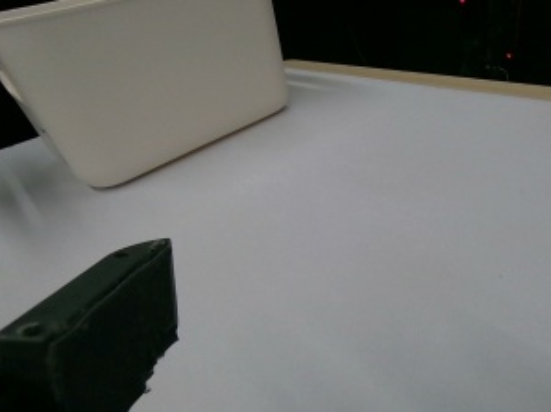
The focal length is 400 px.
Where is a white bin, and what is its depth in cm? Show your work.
Position in the image: (143, 84)
Endpoints: (22, 105), (281, 56)
Size in the image = √((281 - 22)² + (105 - 56)²) = 264 px
Physical size ≈ 24.4 cm
Distance = focal length × physical size / size in the image = 400 × 24.4 / 264 = 37.0 cm
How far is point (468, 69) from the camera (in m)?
1.54
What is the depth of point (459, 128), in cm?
36.7
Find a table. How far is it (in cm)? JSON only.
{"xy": [402, 211], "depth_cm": 27.5}
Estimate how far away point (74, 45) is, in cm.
30.9
